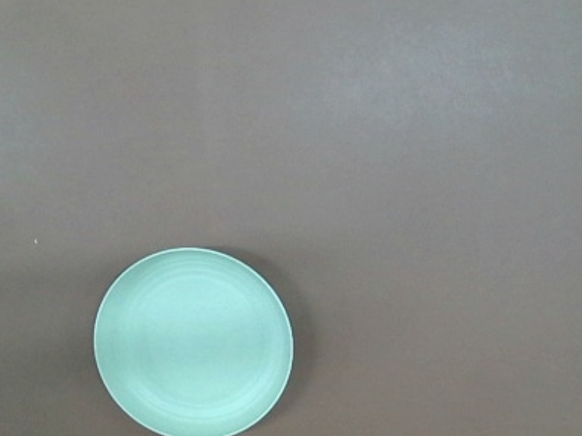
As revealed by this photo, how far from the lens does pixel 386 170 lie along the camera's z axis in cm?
64.2

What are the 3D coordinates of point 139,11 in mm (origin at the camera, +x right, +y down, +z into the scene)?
(-163, -221, 639)

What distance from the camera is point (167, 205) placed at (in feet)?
2.164

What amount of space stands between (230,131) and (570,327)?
1.432ft

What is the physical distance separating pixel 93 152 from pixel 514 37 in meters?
0.470

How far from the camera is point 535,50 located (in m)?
0.619

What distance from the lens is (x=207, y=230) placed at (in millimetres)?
660

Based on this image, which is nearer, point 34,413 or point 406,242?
point 406,242

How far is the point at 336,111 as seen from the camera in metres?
0.639

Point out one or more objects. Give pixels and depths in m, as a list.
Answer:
- green plate (193,344): 0.666 m

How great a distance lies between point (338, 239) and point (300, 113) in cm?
14.3

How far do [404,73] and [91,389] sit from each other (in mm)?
507

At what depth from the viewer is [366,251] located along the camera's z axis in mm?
652

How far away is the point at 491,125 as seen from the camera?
630 mm

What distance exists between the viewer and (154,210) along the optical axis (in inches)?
26.01

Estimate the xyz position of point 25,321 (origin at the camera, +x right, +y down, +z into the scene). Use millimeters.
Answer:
(-312, 122, 684)
